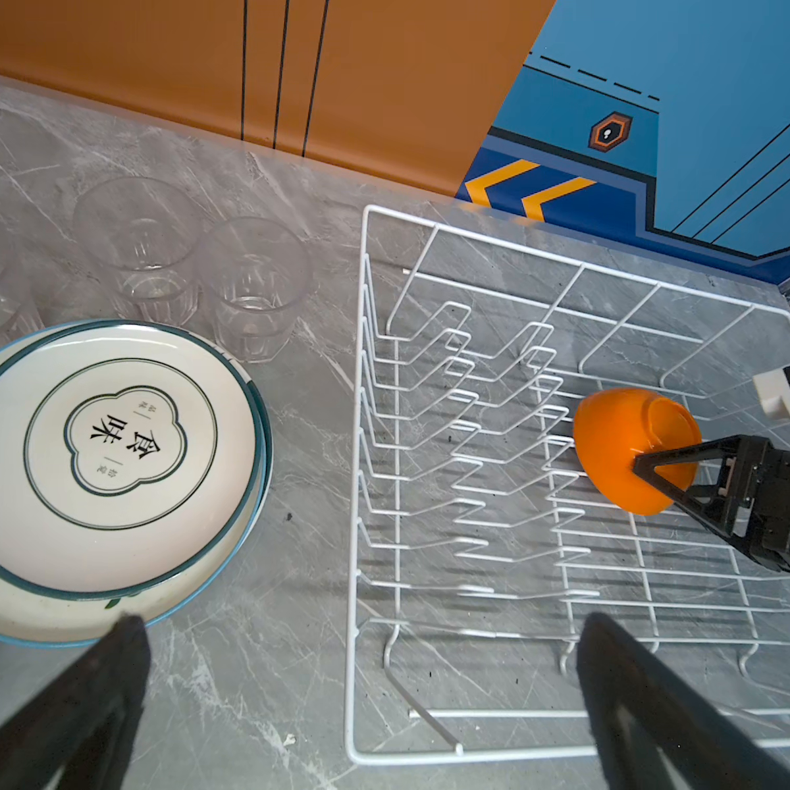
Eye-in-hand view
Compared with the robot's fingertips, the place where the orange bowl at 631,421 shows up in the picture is higher.
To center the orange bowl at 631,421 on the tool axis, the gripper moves 23.3 centimeters to the right and 10.8 centimeters down.
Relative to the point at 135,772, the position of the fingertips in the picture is higher.
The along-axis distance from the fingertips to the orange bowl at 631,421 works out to 26.6 centimeters.
